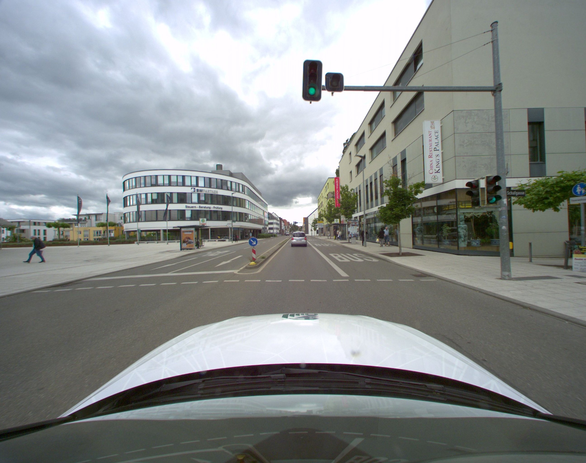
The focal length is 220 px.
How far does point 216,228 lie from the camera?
171ft

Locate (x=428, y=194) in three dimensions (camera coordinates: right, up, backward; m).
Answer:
(8.58, 2.29, -14.32)

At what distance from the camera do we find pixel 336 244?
2613 cm

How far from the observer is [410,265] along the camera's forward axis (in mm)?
9430

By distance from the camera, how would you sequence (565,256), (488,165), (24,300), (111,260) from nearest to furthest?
1. (24,300)
2. (565,256)
3. (488,165)
4. (111,260)

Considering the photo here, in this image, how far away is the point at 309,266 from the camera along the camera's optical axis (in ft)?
31.7

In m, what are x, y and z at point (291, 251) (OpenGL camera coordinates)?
(-0.42, -1.65, -17.53)

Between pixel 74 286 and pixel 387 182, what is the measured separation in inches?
586

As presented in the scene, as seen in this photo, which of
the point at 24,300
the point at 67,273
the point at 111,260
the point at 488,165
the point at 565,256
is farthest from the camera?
the point at 111,260

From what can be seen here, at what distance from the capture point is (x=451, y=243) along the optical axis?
553 inches

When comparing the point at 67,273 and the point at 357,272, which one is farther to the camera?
the point at 67,273

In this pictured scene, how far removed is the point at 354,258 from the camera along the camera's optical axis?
12.2 metres

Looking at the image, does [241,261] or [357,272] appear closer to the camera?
[357,272]

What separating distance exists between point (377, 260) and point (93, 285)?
11878 mm

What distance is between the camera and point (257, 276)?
7533mm

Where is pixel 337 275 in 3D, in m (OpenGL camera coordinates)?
(1.42, -1.56, -7.67)

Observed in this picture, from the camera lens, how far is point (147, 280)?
7.87 metres

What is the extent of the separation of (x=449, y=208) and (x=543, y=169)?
15.6 ft

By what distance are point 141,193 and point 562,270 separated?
191ft

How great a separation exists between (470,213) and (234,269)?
43.0 feet

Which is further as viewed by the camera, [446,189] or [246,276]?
[446,189]

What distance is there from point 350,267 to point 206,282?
5.65 m

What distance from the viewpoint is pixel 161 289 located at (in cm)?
634
